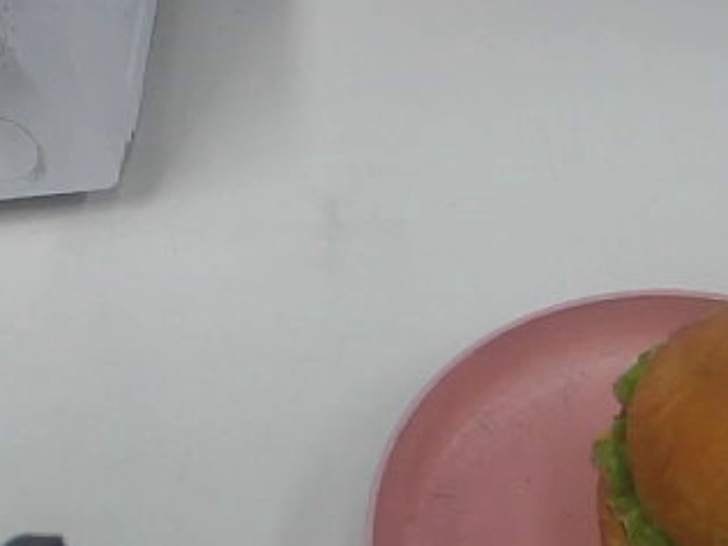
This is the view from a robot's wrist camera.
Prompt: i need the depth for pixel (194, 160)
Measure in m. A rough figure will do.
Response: 0.57 meters.

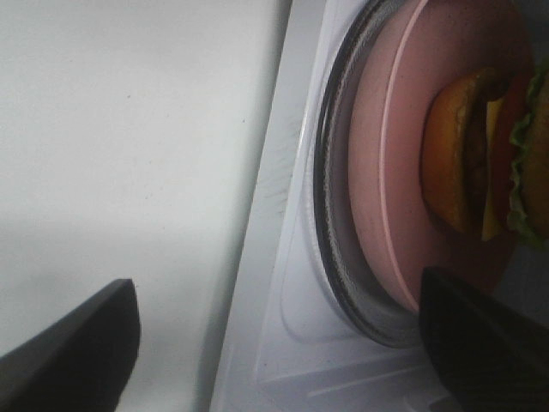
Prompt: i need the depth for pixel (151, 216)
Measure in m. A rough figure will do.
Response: 0.22 meters.

